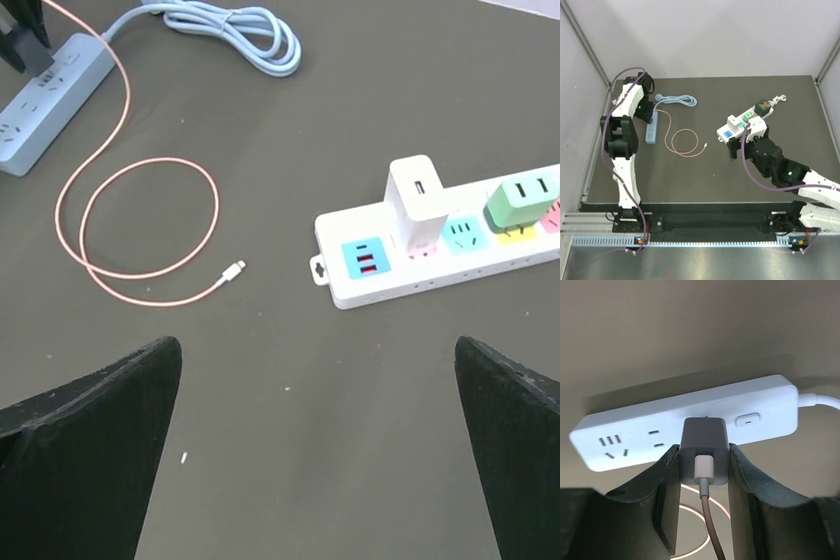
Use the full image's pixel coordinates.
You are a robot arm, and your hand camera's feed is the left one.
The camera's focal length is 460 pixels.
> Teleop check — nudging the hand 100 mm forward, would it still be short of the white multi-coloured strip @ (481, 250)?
yep
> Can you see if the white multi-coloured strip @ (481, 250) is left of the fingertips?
nope
